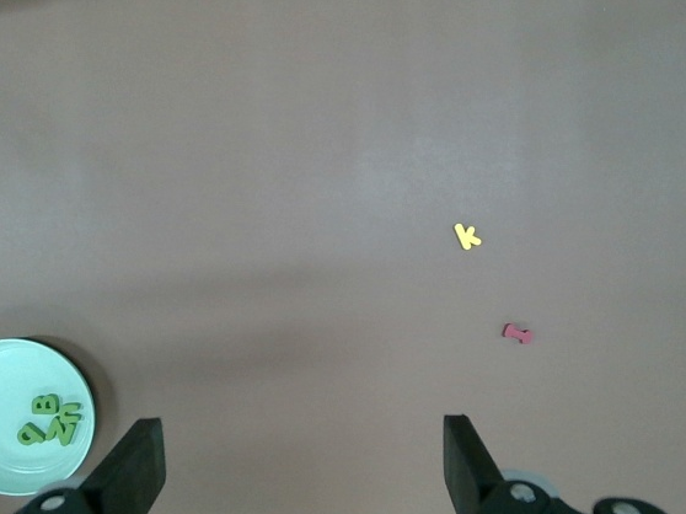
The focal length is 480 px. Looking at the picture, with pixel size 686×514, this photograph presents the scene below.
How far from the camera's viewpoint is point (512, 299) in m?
0.590

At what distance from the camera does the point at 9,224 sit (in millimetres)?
593

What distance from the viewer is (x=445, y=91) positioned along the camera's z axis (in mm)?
573

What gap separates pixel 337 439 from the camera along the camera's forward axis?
23.88 inches

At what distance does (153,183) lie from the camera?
58.7 cm

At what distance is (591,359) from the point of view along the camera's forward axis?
594 mm

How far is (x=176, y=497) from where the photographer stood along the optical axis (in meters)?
0.616

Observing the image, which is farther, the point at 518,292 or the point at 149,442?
the point at 518,292

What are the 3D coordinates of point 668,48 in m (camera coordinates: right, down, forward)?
(0.388, -0.249, 0.565)

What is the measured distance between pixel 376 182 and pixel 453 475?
469 mm

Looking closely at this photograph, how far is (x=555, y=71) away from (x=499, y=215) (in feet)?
0.605

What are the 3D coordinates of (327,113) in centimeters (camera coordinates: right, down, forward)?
(-1.9, -17.5, 57.7)

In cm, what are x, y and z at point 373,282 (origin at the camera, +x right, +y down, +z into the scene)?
(3.7, 3.1, 59.1)

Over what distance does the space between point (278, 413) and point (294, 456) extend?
0.060 metres

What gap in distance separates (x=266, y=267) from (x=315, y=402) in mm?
182

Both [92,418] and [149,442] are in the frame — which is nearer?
[149,442]

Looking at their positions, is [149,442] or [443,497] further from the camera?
[443,497]

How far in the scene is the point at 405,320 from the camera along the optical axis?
594 millimetres

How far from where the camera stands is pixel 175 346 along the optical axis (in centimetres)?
60.1

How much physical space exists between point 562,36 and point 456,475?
589 mm

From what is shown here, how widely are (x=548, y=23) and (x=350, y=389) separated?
1.661 ft
